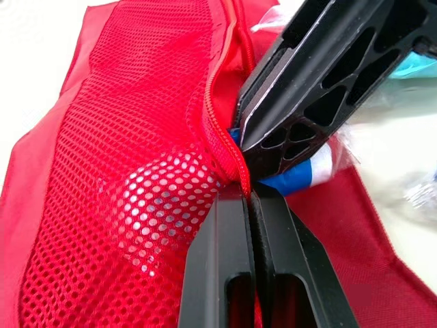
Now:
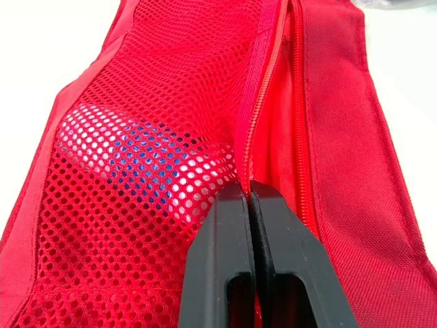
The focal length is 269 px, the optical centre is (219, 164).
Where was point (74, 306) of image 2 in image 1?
out of view
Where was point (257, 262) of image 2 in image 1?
on the gripper
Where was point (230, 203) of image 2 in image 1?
on the gripper
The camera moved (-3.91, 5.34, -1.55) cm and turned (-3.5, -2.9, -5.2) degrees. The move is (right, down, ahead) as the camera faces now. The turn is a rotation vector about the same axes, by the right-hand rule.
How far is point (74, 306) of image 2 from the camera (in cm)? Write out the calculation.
Same point in image 1: out of view, so can't triangulate
Depth by eye ≈ 8.7 cm
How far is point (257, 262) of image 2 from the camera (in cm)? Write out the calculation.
Same point in image 1: it moves with the camera, so can't triangulate
Depth by eye ≈ 6.6 cm
